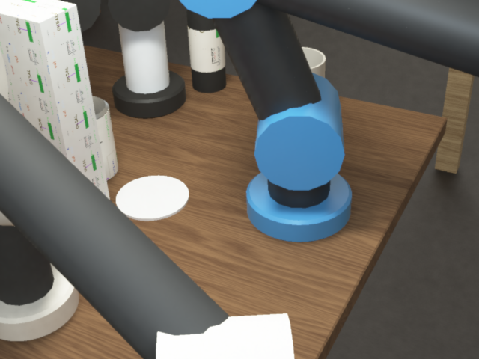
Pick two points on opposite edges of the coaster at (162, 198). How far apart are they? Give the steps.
Real size ≈ 10.0 cm
Endpoints: (116, 198), (188, 198)
Apparent size = 188 − 116 = 72 px
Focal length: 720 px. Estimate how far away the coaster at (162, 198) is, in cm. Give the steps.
Distance = focal length × real size / apparent size = 720 × 10.0 / 72 = 100.0 cm
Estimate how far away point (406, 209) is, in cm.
207.0
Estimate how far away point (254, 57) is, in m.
0.793
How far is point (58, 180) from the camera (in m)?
0.529
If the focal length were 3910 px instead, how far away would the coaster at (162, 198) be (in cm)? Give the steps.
Distance = focal length × real size / apparent size = 3910 × 10.0 / 72 = 543.1 cm
